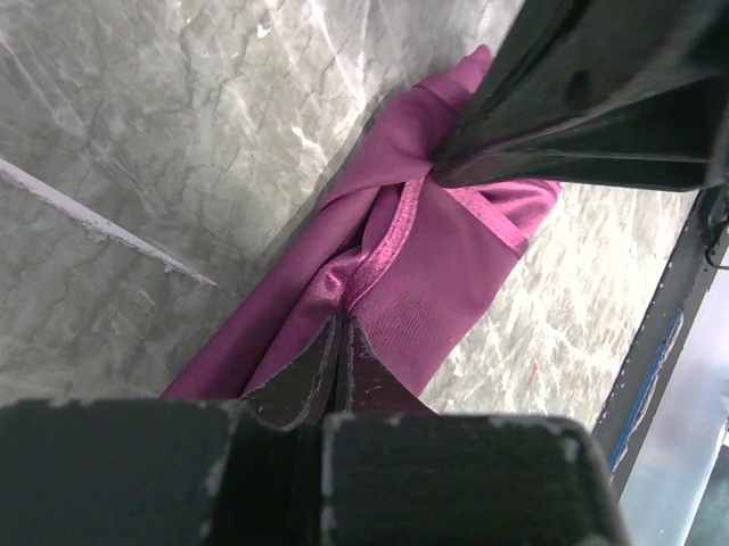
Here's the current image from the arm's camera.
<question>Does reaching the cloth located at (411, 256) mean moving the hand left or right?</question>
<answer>For alignment with the cloth located at (411, 256), the direction of travel is right.</answer>
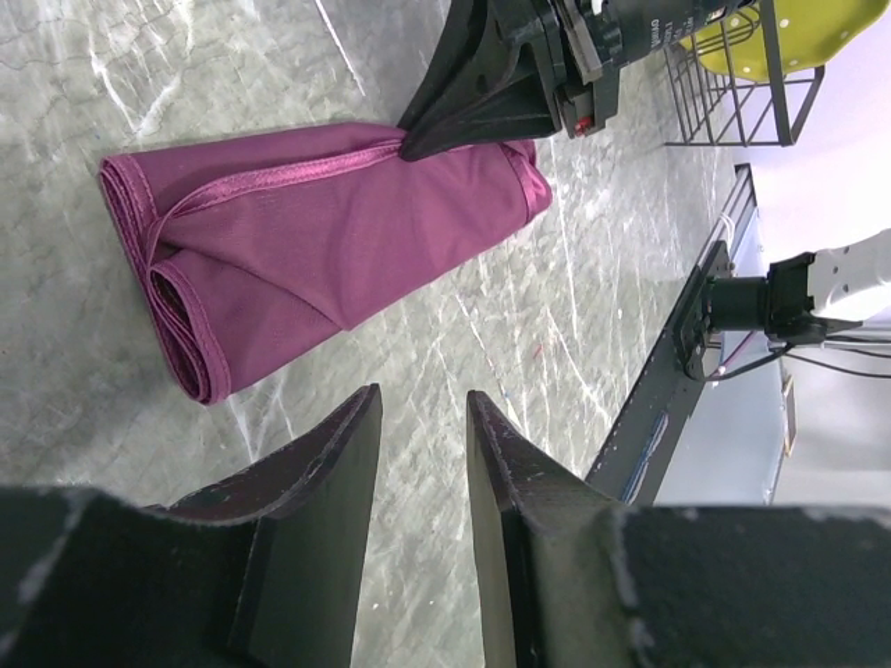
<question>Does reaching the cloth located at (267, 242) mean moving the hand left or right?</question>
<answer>For alignment with the cloth located at (267, 242), the direction of travel is left.</answer>
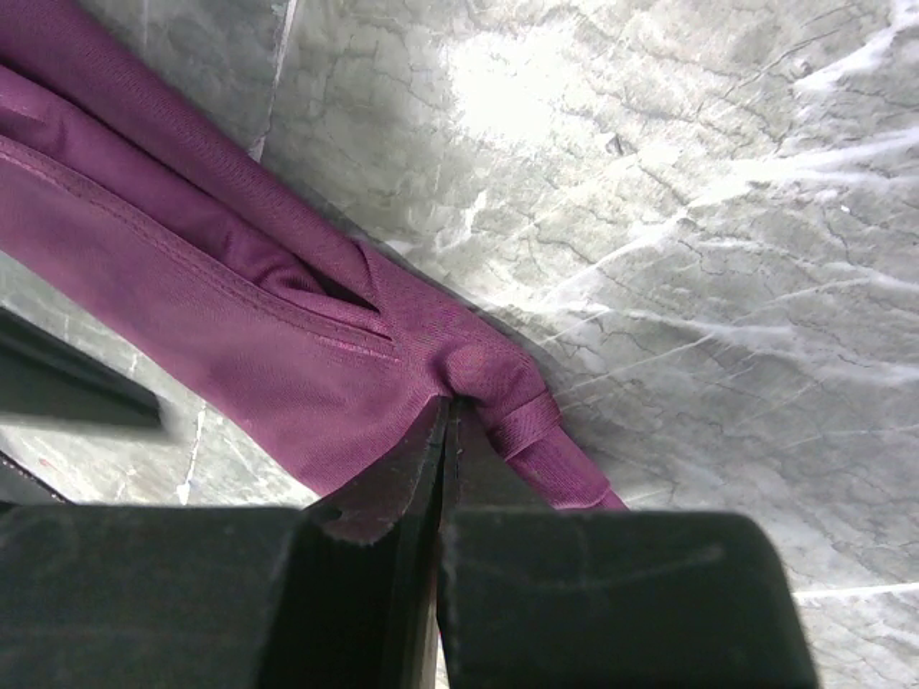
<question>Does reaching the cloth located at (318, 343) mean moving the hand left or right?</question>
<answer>For alignment with the cloth located at (318, 343), the direction of travel is left.</answer>
